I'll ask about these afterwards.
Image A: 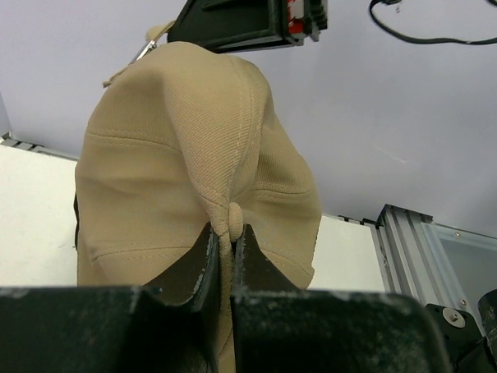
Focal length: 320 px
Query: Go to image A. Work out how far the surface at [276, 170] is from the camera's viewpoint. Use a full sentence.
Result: The range from the camera to the surface at [276, 170] is 17.0cm.
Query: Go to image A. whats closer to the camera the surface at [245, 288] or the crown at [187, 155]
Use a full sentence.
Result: Of the surface at [245, 288] and the crown at [187, 155], nearest the camera position is the surface at [245, 288].
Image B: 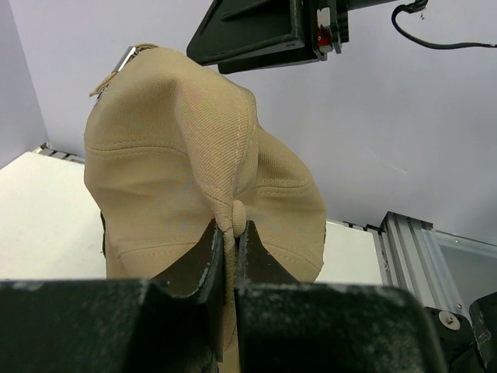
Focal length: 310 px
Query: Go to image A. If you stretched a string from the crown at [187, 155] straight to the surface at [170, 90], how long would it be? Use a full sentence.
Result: As the crow flies, the crown at [187, 155] to the surface at [170, 90] is 3.1cm.
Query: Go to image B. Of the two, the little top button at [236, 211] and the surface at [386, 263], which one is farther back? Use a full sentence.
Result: Out of the little top button at [236, 211] and the surface at [386, 263], the one further from the camera is the surface at [386, 263].
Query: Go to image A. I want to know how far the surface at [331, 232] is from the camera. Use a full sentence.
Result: From the lens, the surface at [331, 232] is about 54.5cm away.
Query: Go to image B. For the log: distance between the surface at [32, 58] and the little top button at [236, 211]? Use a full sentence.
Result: In the real scene, the surface at [32, 58] and the little top button at [236, 211] are separated by 61.9cm, point to point.
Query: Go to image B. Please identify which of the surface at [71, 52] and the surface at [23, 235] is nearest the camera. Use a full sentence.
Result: Comparing the surface at [71, 52] and the surface at [23, 235], the smaller distance from the camera belongs to the surface at [23, 235].
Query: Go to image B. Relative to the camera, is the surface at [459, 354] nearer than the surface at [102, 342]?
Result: no
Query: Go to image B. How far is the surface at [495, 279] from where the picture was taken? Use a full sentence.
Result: The distance between the lens and the surface at [495, 279] is 54.2cm.
